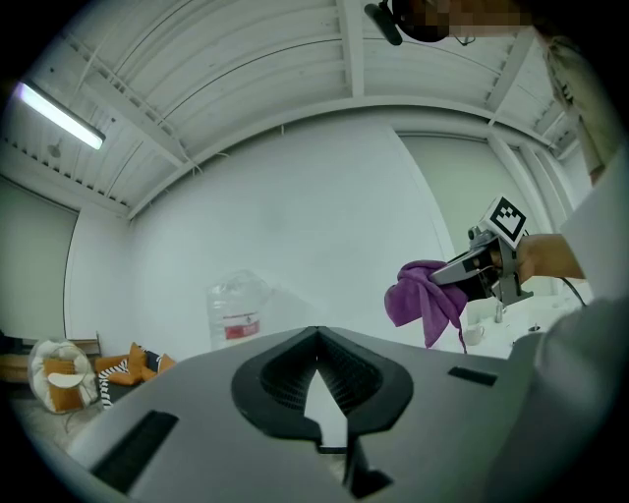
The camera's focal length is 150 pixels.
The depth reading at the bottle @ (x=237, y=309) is 59.9 centimetres.
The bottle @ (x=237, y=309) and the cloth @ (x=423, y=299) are 68.4 centimetres apart.
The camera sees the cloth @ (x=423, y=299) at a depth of 19.1 centimetres.
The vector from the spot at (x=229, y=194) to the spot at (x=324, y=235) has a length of 96.3 centimetres.
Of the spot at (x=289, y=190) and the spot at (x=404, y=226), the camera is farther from the spot at (x=289, y=190).
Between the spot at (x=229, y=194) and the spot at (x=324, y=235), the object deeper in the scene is the spot at (x=229, y=194).
